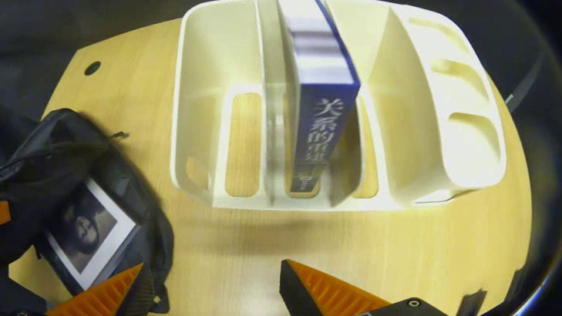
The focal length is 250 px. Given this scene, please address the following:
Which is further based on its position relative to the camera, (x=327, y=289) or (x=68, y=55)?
(x=68, y=55)

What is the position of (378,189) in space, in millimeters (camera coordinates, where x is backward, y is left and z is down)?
(-315, -135, 45)

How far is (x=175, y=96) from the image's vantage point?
0.707 feet

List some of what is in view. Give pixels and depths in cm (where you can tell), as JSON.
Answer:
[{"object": "black-and-white book", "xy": [90, 234], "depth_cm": 26.6}, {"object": "light wooden table", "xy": [250, 302], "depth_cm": 26.2}, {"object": "schoolbag", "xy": [58, 156], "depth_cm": 19.1}, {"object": "blue book", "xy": [320, 94], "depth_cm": 12.3}, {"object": "white bookshelf", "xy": [428, 117]}]

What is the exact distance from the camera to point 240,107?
37.8 centimetres

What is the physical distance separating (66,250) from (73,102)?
0.416 metres

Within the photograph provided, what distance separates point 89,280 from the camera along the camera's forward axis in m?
0.239

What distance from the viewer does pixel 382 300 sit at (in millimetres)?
91

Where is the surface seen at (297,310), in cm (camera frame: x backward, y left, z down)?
(-10.6, -1.5, 8.7)

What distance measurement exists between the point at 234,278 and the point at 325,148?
0.718 ft

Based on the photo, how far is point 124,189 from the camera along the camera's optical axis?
31.8cm

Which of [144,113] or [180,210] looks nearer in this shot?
[180,210]

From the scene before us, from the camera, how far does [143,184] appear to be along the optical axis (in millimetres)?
331

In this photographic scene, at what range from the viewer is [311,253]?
0.942 feet

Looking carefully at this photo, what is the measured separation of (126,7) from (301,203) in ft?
2.027

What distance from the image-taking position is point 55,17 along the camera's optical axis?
0.340 metres

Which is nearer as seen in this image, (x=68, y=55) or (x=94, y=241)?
(x=94, y=241)

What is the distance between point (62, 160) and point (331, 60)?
29.2 centimetres
